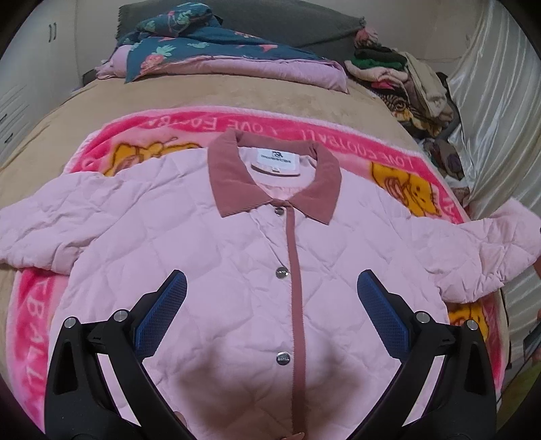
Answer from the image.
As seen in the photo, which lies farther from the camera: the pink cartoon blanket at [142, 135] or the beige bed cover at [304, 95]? The beige bed cover
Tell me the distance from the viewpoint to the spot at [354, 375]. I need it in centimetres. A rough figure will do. Roughly 16 cm
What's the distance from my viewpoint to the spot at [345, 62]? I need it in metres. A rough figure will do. Roughly 1.38 m
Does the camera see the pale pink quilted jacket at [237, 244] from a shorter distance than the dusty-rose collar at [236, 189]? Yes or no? Yes
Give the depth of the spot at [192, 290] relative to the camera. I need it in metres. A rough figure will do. Roughly 0.20 m
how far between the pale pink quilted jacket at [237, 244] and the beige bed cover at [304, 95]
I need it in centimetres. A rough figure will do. Roughly 78 cm
